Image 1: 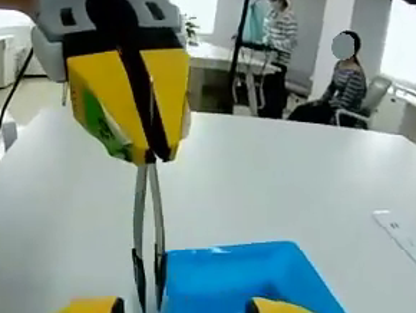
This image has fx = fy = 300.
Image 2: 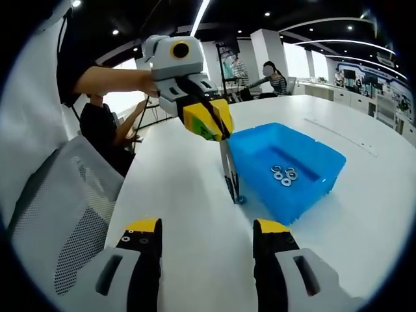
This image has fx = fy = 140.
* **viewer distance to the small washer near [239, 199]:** 0.17 metres
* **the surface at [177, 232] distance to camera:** 0.15 metres
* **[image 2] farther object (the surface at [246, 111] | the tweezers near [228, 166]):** The surface at [246, 111]
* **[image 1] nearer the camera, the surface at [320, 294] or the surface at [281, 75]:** The surface at [320, 294]
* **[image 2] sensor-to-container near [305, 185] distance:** 0.16 metres
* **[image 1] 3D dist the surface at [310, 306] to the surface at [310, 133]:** 0.60 metres
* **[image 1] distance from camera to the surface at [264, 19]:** 1.79 metres
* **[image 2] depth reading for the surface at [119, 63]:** 2.87 metres
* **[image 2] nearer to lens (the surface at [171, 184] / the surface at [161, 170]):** The surface at [171, 184]
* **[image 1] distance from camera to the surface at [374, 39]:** 3.63 metres
